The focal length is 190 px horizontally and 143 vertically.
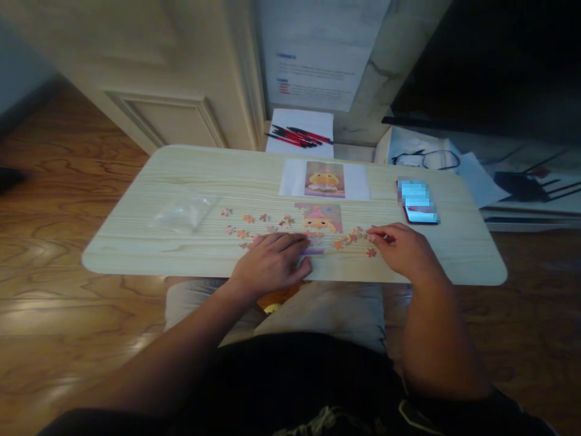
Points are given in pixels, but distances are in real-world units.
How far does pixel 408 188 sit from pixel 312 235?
297 mm

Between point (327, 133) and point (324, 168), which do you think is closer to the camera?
point (324, 168)

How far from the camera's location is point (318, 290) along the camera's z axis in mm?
497

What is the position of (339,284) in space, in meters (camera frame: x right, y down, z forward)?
(0.134, 0.241, 0.504)

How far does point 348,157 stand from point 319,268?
69.8 cm

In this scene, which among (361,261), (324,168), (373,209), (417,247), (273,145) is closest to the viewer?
(417,247)

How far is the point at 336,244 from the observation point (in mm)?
372

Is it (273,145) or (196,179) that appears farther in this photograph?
(273,145)

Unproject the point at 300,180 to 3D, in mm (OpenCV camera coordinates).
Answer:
(26, -118, 454)

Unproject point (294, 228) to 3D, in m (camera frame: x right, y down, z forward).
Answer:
(0.009, 0.029, 0.389)

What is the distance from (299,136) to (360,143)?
0.39 meters

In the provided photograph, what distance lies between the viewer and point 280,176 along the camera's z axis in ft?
1.51

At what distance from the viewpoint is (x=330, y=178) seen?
0.46m

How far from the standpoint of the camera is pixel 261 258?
304mm

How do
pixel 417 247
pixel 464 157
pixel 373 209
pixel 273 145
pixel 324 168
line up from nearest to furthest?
pixel 417 247, pixel 373 209, pixel 324 168, pixel 273 145, pixel 464 157

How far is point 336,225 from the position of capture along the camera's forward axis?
39.2cm

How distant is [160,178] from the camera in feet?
1.47

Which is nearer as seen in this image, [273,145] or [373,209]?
[373,209]

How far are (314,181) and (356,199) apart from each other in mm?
114

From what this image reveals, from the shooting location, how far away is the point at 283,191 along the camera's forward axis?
441 mm

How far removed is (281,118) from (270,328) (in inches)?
31.10

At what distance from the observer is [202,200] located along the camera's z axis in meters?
0.42

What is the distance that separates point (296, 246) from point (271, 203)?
151mm
